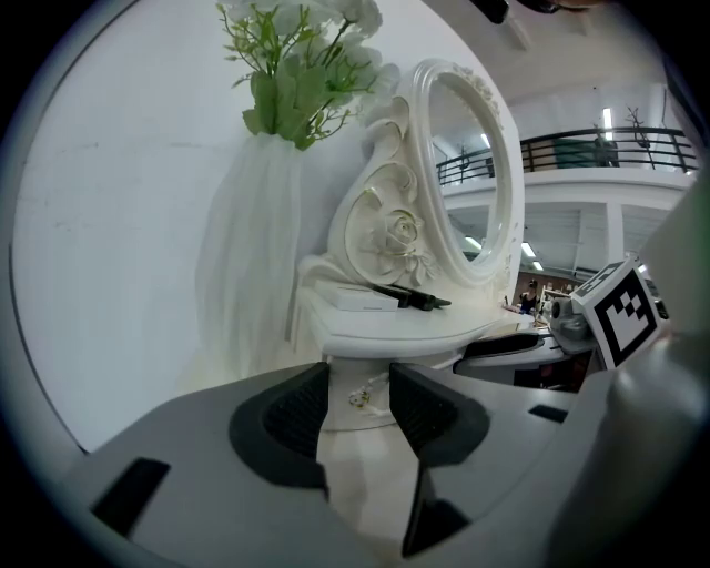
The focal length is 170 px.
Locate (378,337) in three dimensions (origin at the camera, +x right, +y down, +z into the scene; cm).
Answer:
(1.3, 3.3, 9.6)

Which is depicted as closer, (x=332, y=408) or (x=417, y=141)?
(x=332, y=408)

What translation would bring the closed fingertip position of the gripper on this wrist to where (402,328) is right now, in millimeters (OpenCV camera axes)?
(25, -19, 9)

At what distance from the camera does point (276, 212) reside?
3.76 inches

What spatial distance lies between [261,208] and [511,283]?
3.208 feet

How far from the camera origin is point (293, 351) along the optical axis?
0.661 feet

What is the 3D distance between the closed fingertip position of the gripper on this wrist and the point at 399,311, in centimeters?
7.3

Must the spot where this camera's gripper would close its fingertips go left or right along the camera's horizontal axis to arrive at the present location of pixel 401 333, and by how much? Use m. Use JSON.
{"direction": "right", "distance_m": 0.022}

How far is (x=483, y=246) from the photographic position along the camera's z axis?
18.06 inches

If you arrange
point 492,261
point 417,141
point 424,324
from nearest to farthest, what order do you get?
1. point 424,324
2. point 417,141
3. point 492,261

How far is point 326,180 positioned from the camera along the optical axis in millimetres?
220

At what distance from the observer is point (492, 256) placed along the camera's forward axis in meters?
0.41

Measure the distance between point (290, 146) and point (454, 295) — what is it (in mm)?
372

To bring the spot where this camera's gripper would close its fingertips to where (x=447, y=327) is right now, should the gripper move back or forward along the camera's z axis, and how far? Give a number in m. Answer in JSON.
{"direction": "forward", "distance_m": 0.033}

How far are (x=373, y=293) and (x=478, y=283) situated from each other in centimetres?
34.2

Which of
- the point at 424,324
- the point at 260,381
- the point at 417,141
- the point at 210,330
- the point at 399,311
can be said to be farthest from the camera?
the point at 417,141

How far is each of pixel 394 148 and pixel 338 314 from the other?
0.808 ft

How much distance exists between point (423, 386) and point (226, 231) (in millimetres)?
131

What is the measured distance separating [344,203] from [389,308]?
138 mm

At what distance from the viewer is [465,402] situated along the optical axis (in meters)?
0.05

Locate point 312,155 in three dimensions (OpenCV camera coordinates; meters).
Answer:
(-0.065, -0.183, 0.203)

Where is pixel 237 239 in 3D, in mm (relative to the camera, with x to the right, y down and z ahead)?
(-68, -25, 83)

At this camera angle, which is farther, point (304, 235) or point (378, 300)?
point (304, 235)

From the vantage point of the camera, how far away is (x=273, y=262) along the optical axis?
0.10m

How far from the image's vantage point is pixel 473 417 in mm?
40

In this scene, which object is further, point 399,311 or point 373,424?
point 399,311

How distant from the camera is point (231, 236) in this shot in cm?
8.1
